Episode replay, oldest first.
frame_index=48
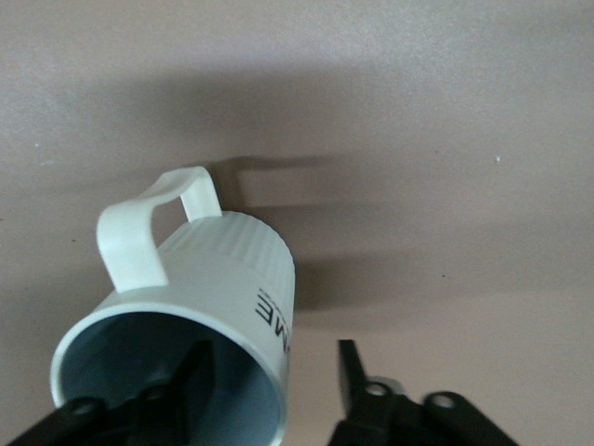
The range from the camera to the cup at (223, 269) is 6 inches.
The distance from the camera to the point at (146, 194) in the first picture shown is 5 inches.
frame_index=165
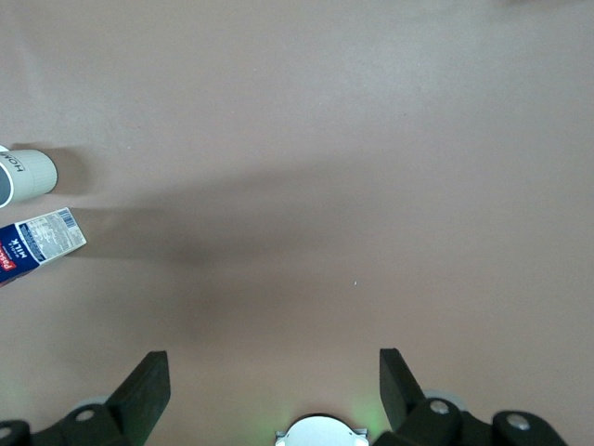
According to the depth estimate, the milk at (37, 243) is 21 inches from the camera.
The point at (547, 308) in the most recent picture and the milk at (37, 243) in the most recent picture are 32 inches apart.
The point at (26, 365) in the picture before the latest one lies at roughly 10 inches from the camera.
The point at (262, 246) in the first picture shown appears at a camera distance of 7 inches.
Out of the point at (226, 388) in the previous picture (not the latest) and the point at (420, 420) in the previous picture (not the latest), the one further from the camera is the point at (226, 388) in the previous picture (not the latest).
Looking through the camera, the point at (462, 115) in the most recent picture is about 21 inches away.
